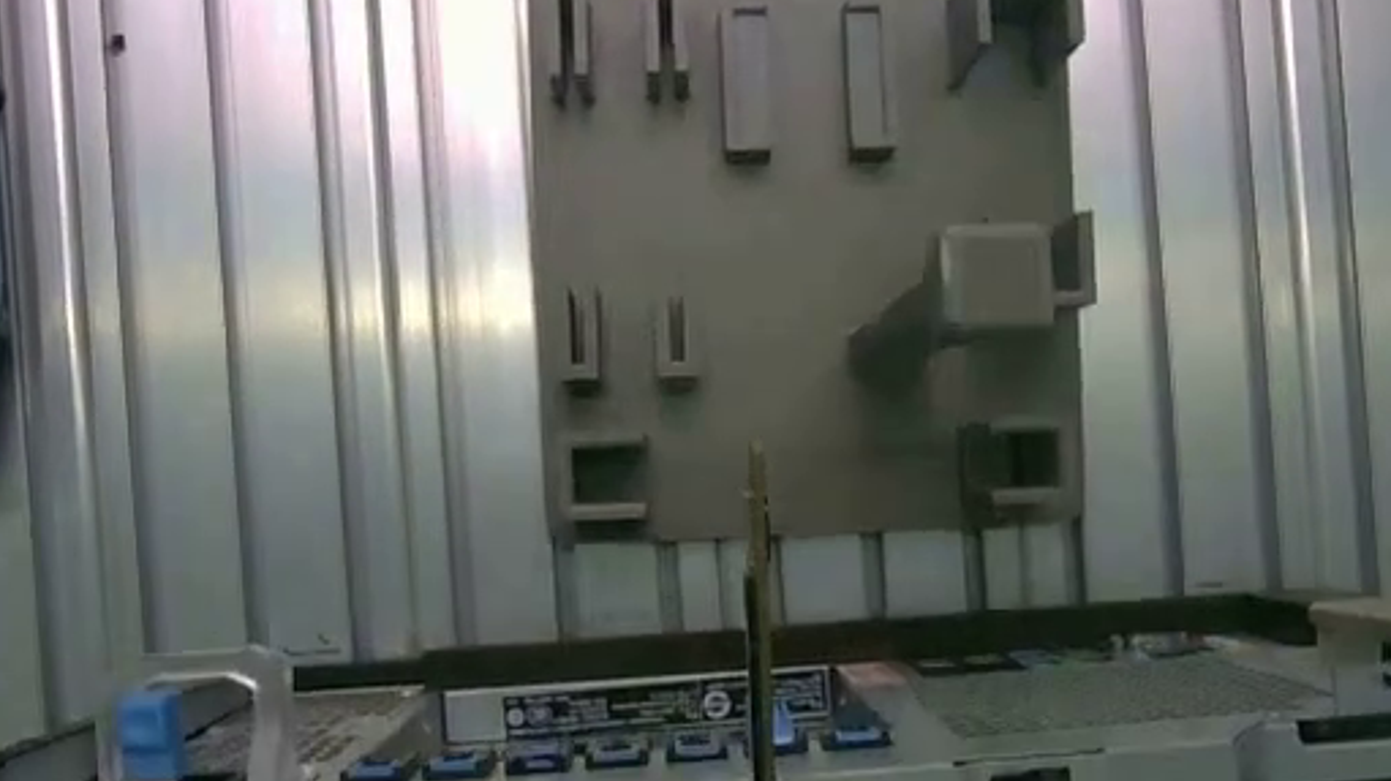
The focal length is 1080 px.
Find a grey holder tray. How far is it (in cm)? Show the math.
Pixel: (817, 246)
Opposite edges: (534, 262), (1089, 235)
Span in pixels = √((1089 - 534)² + (262 - 235)²) = 556 px
Real span ≈ 20.2 cm
Depth = focal length × real span / span in pixels = 1080 × 20.2 / 556 = 39.2 cm
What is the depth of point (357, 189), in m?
0.414
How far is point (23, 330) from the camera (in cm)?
40.9
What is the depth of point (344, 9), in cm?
41.6
